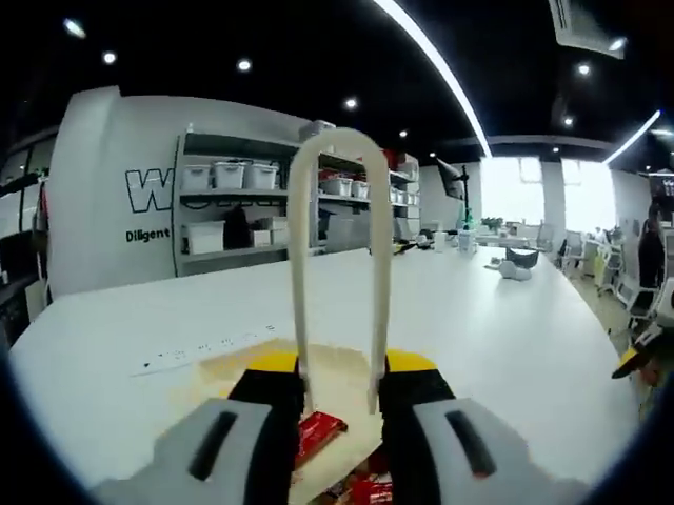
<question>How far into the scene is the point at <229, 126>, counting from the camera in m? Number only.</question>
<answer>2.10</answer>
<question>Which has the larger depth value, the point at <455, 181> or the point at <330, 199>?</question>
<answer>point at <330, 199></answer>
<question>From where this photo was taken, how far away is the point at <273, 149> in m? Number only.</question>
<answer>2.22</answer>
